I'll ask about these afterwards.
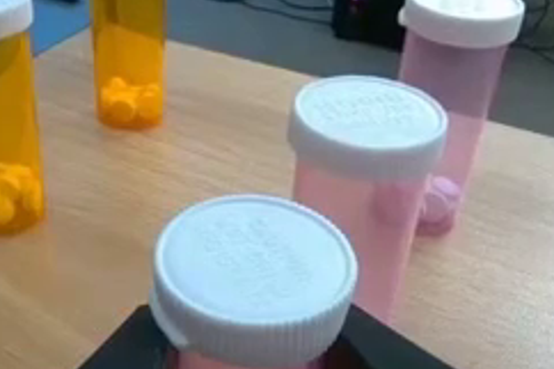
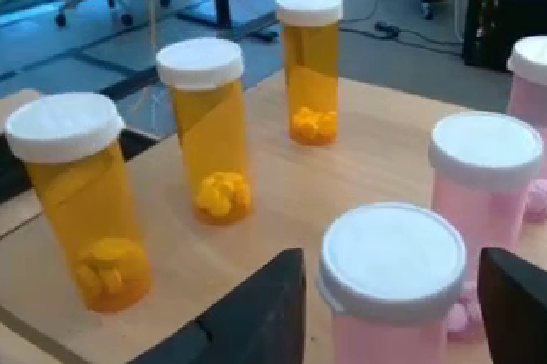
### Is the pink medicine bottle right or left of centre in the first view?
right

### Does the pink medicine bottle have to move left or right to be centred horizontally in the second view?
left

